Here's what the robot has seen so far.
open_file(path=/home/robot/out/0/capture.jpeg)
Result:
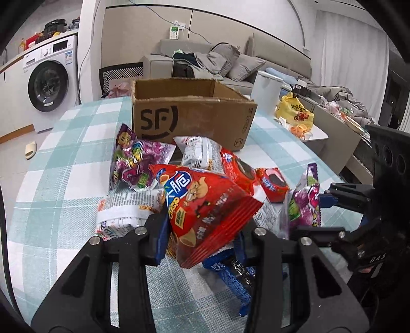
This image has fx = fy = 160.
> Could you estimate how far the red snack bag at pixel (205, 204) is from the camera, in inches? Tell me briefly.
Estimated at 2.9 inches.
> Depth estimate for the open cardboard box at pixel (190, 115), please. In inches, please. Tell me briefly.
That's 8.6 inches.
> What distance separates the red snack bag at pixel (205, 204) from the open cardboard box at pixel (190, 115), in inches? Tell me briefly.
It comes to 6.6 inches.
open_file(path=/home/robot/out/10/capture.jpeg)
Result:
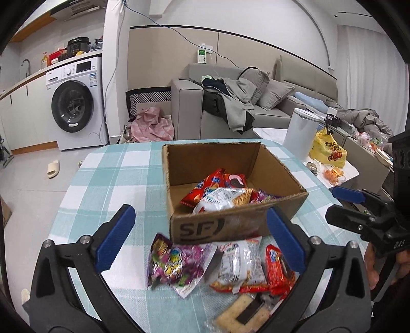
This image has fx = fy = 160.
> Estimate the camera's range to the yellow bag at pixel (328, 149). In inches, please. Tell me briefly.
About 25.7 inches.
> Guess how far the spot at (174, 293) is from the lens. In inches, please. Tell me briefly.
Its depth is about 6.1 inches.
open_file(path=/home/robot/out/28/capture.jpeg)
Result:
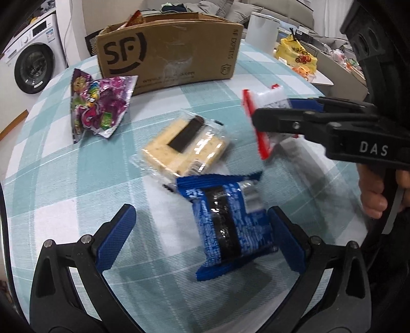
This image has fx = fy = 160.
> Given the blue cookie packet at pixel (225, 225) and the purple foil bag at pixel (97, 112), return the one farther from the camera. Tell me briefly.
Farther: the purple foil bag
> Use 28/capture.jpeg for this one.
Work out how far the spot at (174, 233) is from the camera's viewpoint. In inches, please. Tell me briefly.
Looks like 4.9 inches.
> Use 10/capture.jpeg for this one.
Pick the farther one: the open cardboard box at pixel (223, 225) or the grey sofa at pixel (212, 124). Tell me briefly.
The grey sofa is more distant.
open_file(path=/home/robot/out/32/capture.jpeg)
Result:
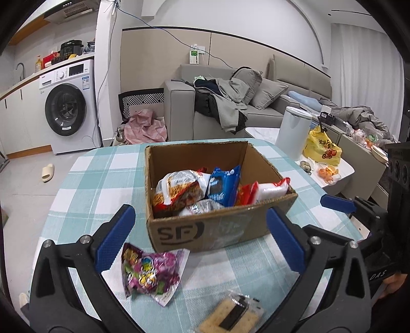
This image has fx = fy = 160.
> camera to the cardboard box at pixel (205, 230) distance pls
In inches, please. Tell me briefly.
That's 6.8 inches.
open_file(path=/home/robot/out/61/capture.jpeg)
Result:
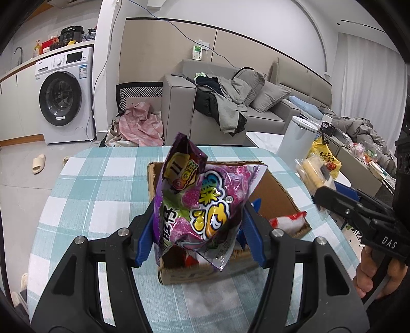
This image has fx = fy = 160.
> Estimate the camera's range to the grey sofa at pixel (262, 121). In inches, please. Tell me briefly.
About 54.5 inches from the camera.
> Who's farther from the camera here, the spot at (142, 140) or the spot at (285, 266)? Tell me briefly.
It's the spot at (142, 140).
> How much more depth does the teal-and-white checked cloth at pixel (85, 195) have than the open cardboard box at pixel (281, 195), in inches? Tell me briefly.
1.6 inches more distance.
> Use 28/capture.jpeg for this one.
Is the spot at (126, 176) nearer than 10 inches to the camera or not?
yep
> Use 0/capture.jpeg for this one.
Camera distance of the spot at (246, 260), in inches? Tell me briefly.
I'd estimate 2.5 inches.
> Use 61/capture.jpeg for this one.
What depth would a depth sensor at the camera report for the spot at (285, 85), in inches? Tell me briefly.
Estimated at 76.0 inches.
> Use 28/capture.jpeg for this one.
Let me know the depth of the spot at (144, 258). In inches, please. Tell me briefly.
Estimated at 4.3 inches.
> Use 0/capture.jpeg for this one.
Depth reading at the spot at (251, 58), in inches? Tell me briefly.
Around 59.0 inches.
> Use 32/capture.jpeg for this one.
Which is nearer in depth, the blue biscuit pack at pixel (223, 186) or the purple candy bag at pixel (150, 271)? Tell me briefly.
The closer one is the purple candy bag.
